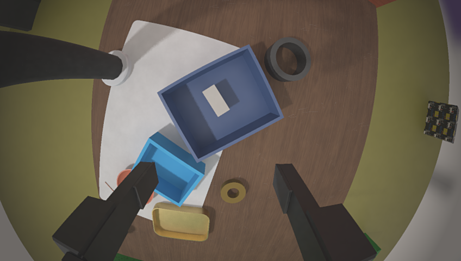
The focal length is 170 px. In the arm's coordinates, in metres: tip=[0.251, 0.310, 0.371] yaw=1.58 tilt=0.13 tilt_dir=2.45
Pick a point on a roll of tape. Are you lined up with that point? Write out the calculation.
Roll of tape: at (235, 196)
Going straight down, the gripper lands at: (214, 116)
Error right in the image ~ 0.052 m
Error up in the image ~ -0.213 m
Image right, in the arm's axes = (cos(yaw), sin(yaw)) = (cos(1.58), sin(1.58)) = (-0.009, 1.000)
Image up, in the arm's axes = (-sin(yaw), cos(yaw)) = (-1.000, -0.009)
Move = error right * image right + error up * image up = 0.052 * (-0.009, 1.000) + (-0.213) * (-1.000, -0.009) = (0.213, 0.054) m
New position = tip + move = (0.251, 0.310) + (0.213, 0.054) = (0.464, 0.364) m
Distance to move = sqrt(0.213**2 + 0.054**2) = 0.220 m
Lined up (within 0.02 m)? 0.220 >= 0.02, so no
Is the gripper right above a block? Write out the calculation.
Block: at (216, 100)
Going straight down, the gripper lands at: (214, 116)
Error right in the image ~ 0.004 m
Error up in the image ~ 0.038 m
Image right, in the arm's axes = (cos(yaw), sin(yaw)) = (cos(1.58), sin(1.58)) = (-0.009, 1.000)
Image up, in the arm's axes = (-sin(yaw), cos(yaw)) = (-1.000, -0.009)
Move = error right * image right + error up * image up = 0.004 * (-0.009, 1.000) + 0.038 * (-1.000, -0.009) = (-0.038, 0.004) m
New position = tip + move = (0.251, 0.310) + (-0.038, 0.004) = (0.213, 0.314) m
Distance to move = sqrt((-0.038)**2 + 0.004**2) = 0.038 m
Lined up (within 0.02 m)? 0.038 >= 0.02, so no
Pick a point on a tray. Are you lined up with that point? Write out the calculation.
Tray: at (181, 221)
Going straight down, the gripper lands at: (214, 116)
Error right in the image ~ -0.108 m
Error up in the image ~ -0.314 m
Image right, in the arm's axes = (cos(yaw), sin(yaw)) = (cos(1.58), sin(1.58)) = (-0.009, 1.000)
Image up, in the arm's axes = (-sin(yaw), cos(yaw)) = (-1.000, -0.009)
Move = error right * image right + error up * image up = -0.108 * (-0.009, 1.000) + (-0.314) * (-1.000, -0.009) = (0.315, -0.105) m
New position = tip + move = (0.251, 0.310) + (0.315, -0.105) = (0.566, 0.205) m
Distance to move = sqrt(0.315**2 + (-0.105)**2) = 0.332 m
Lined up (within 0.02 m)? 0.332 >= 0.02, so no
